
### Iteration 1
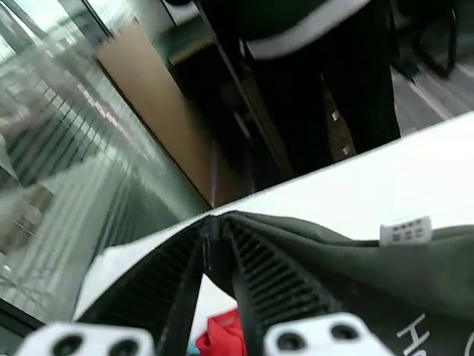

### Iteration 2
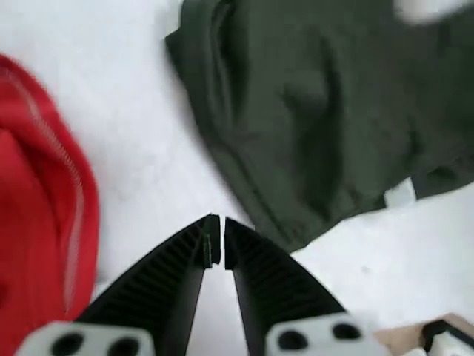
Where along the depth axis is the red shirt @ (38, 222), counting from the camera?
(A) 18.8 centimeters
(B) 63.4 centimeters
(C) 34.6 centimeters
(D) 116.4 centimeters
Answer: A
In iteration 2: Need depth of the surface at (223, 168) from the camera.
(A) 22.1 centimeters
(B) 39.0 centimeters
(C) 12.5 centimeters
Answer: A
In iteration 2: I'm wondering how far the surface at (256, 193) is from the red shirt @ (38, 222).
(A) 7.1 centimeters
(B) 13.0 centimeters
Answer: B
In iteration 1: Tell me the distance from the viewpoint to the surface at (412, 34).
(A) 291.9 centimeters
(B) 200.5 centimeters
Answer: B
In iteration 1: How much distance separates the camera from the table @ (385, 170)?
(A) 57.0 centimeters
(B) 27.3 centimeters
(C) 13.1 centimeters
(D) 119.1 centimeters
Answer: A
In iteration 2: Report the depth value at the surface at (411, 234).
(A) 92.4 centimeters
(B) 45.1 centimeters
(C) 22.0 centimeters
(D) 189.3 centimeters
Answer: C
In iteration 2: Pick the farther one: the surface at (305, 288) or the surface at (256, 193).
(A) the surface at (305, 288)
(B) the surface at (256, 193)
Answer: B
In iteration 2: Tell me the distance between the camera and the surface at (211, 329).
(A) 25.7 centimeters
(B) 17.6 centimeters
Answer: A
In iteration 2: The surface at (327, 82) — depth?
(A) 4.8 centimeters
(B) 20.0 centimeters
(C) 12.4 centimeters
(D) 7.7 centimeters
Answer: B
